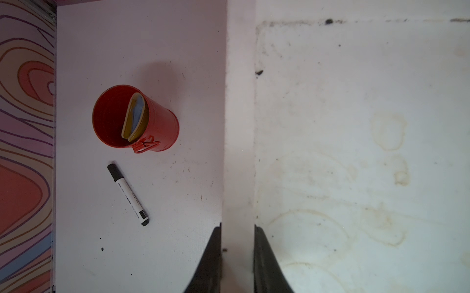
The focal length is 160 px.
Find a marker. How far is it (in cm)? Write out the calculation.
Pixel: (118, 177)
Opposite edges: (110, 164), (146, 224)
Span in the image = √((146 - 110)² + (224 - 164)²) = 70 px
Actual span ≈ 14.7 cm
Distance = focal length × actual span / span in the image = 160 × 14.7 / 70 = 33.6 cm
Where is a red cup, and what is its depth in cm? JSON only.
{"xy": [159, 136], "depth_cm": 29.3}
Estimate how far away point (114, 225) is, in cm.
35.7
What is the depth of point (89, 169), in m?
0.373
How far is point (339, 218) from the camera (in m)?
0.101
